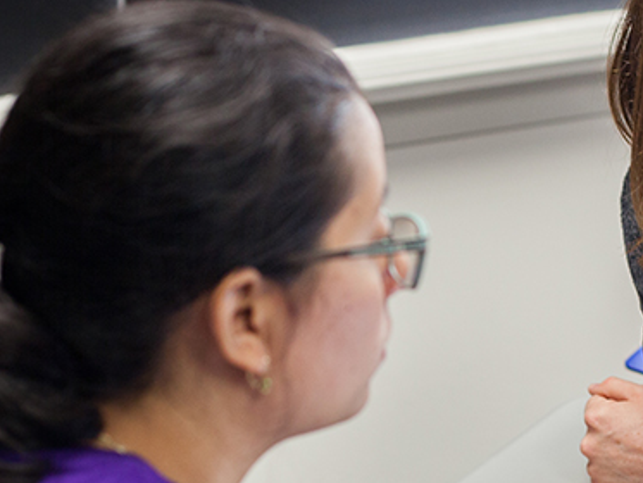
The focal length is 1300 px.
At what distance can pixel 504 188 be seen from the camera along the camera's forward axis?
2186 millimetres

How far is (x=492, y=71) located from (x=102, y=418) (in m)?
1.35

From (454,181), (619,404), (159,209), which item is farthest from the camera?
(454,181)

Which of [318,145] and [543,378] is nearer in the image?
[318,145]

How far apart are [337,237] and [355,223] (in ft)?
0.06

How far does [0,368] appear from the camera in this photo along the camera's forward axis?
29.3 inches

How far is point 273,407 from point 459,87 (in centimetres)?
128

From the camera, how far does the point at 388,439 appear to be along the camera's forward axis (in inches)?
89.4

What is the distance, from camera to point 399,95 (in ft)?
6.57

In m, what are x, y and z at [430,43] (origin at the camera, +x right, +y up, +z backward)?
(0.17, 0.31, -2.06)

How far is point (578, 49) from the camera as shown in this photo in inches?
81.7

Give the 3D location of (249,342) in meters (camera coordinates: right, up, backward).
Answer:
(-0.04, -0.06, -0.79)

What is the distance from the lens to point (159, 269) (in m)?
0.74

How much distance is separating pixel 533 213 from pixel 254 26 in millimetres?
1506

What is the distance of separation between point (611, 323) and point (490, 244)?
29cm

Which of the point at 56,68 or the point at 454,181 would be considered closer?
the point at 56,68

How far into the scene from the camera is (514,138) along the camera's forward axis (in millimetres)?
2163

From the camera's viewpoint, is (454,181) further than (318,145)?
Yes

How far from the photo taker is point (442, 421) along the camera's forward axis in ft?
7.53

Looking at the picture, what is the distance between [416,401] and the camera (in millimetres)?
2264

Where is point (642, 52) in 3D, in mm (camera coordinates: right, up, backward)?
(343, 202, -1381)

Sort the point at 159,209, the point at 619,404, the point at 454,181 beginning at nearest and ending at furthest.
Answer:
1. the point at 159,209
2. the point at 619,404
3. the point at 454,181

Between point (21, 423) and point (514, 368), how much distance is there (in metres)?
1.64
